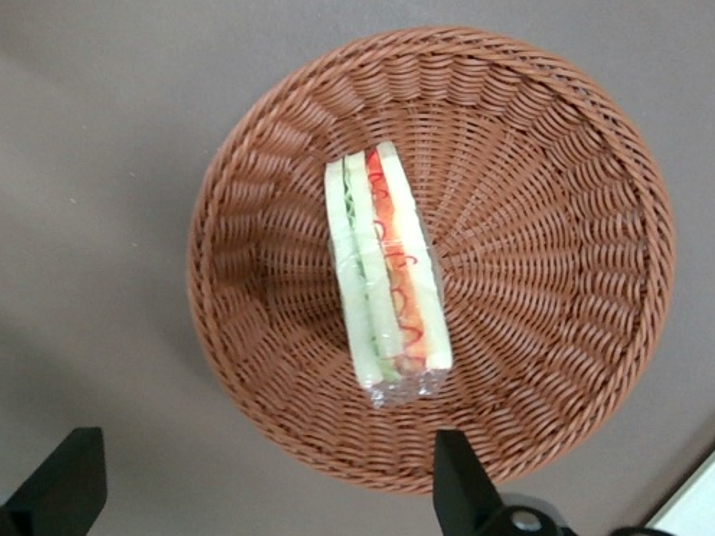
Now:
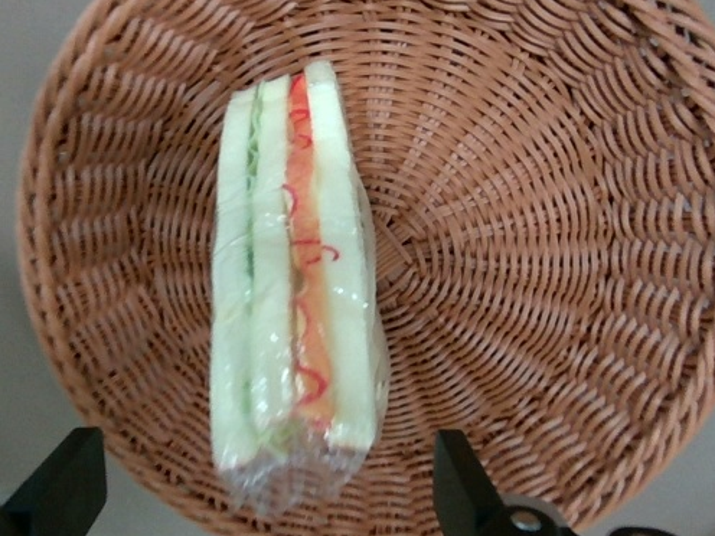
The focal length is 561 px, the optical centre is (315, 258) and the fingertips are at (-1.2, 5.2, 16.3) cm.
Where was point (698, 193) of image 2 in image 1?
[629, 212]
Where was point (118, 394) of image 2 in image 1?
[251, 374]
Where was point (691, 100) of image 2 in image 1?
[617, 156]
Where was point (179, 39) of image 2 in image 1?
[292, 132]
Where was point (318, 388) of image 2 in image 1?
[417, 337]
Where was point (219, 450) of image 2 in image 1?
[362, 377]
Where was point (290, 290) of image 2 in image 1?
[389, 283]
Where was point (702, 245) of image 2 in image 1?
[636, 244]
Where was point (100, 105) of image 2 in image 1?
[244, 177]
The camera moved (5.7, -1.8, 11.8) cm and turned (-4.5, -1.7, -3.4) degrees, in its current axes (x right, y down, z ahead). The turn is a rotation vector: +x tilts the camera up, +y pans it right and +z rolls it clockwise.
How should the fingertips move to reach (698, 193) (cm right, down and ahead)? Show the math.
Same point in image 1: (629, 212)
Lens distortion: small
Corrected for the turn = (629, 212) rotated by (4.5, 1.7, 3.4) degrees = (658, 186)
Disparity in x = 658 - 698 = -40 px
Pixels from centre = 658 - 315 = 343 px
Depth = (focal length × move right - pixels from centre × move ahead) / disparity = (561 × 5.7 - 343 × 11.8) / (-40) = (3197.7 - 4047.4) / (-40) = -849.7 / (-40) = 21.2 cm
Right of the camera = (x - centre x) × depth / focal length = (698 - 315) × 21.2 / 561 = 14.5 cm
Down from the camera = (y - centre y) × depth / focal length = (193 - 258) × 21.2 / 561 = -2.5 cm
Offset = (right, down, depth) - fingertips = (14.5, -2.5, 21.2) - (-1.2, 5.2, 16.3) = (15.7, -7.7, 4.9) cm
Is that point where the fingertips would close? no
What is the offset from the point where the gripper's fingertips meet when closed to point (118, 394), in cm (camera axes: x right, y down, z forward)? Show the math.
Same point in image 1: (251, 374)
Lens distortion: small
Corrected for the turn = (251, 374) rotated by (4.5, 1.7, 3.4) degrees = (263, 325)
Disparity in x = 263 - 118 = 145 px
Pixels from centre = 263 - 315 = -52 px
Depth = (focal length × move right - pixels from centre × move ahead) / disparity = (561 × 5.7 - (-52) × 11.8) / 145 = (3197.7 - (-613.6)) / 145 = 3811.3 / 145 = 26.3 cm
Right of the camera = (x - centre x) × depth / focal length = (118 - 315) × 26.3 / 561 = -9.2 cm
Down from the camera = (y - centre y) × depth / focal length = (394 - 258) × 26.3 / 561 = 6.4 cm
Offset = (right, down, depth) - fingertips = (-9.2, 6.4, 26.3) - (-1.2, 5.2, 16.3) = (-8.0, 1.2, 10.0) cm
Is that point where the fingertips would close? no
